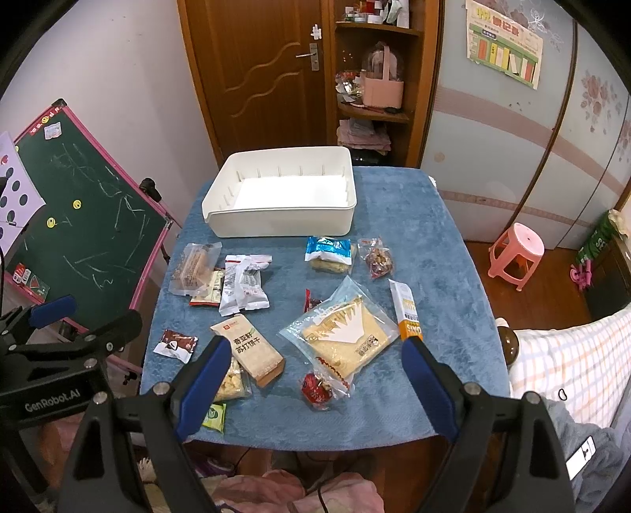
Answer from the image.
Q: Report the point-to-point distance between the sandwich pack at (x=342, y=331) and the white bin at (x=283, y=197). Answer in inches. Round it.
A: ~15 in.
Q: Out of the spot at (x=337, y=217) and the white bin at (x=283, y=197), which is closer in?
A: The spot at (x=337, y=217).
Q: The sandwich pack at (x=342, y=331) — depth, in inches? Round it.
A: ~14 in.
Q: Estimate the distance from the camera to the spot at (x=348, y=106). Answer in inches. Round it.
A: ~36 in.
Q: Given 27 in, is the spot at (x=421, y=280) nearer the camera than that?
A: Yes.
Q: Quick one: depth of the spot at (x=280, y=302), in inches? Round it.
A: ~16 in.
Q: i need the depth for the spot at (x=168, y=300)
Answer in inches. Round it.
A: ~17 in.
